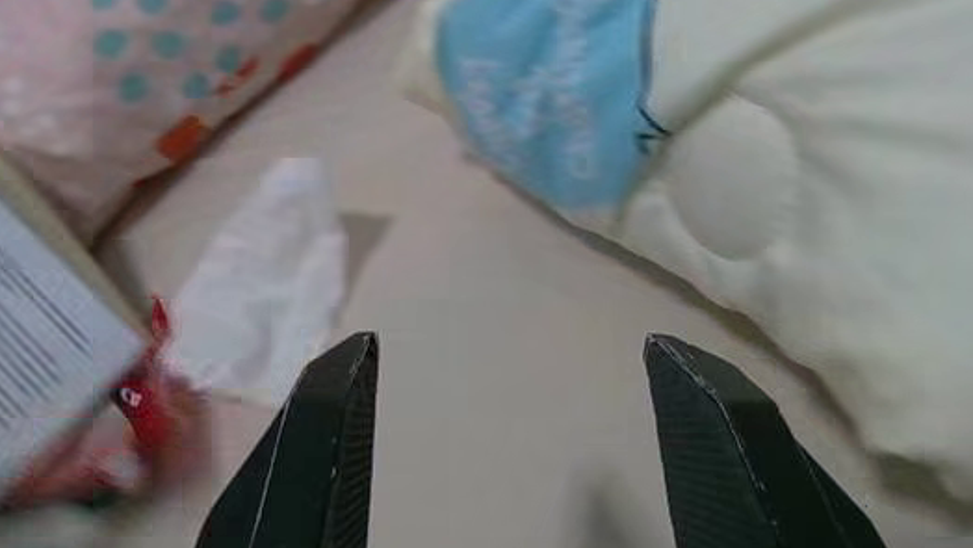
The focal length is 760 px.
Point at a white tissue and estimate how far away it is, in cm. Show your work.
Position in the image: (257, 305)
Opposite edges: (208, 388), (330, 193)
Apparent size = sqrt((330 - 208)^2 + (388 - 193)^2) = 230 px
Physical size: about 9.7 cm
Depth = focal length * physical size / apparent size = 760 * 9.7 / 230 = 32.1 cm
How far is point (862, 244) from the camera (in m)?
0.133
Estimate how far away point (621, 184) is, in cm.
19.8
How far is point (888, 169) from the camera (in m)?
0.132
